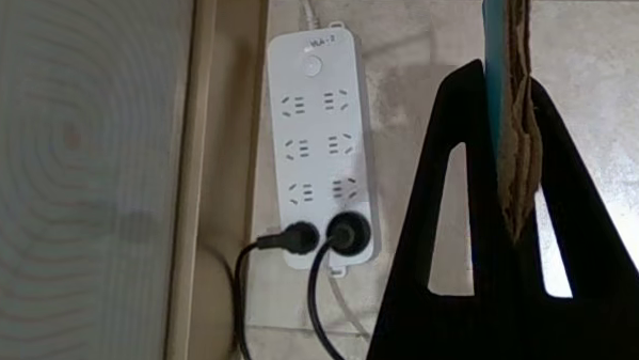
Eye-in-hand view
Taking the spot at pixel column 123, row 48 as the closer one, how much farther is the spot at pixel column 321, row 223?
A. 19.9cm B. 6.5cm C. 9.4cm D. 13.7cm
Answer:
D
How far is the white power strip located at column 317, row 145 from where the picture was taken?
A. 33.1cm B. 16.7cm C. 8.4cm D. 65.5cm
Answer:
D
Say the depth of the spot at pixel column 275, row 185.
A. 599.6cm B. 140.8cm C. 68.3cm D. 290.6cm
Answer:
C
